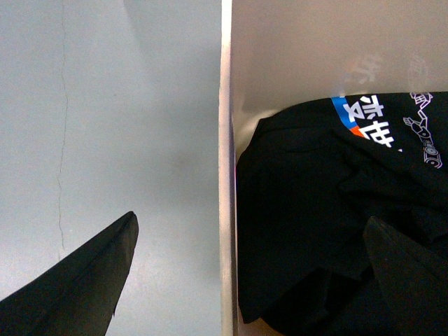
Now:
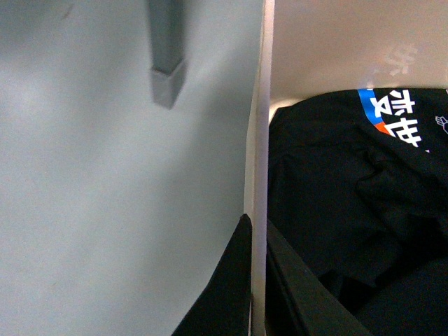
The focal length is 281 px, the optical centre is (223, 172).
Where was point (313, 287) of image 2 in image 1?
on the gripper
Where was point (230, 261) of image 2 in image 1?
on the gripper
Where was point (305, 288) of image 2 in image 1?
on the gripper
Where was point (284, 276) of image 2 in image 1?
on the gripper
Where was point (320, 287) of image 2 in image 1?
on the gripper
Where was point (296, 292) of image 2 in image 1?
on the gripper
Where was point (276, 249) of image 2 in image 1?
on the gripper
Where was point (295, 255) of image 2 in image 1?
on the gripper
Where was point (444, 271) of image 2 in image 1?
out of view
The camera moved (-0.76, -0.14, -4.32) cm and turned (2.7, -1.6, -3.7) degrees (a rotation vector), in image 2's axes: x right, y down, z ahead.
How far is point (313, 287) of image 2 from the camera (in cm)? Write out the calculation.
In image 1: it moves with the camera, so can't triangulate
Depth ≈ 6.6 cm
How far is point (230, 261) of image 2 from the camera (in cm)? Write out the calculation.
In image 1: it moves with the camera, so can't triangulate
Depth ≈ 7.2 cm
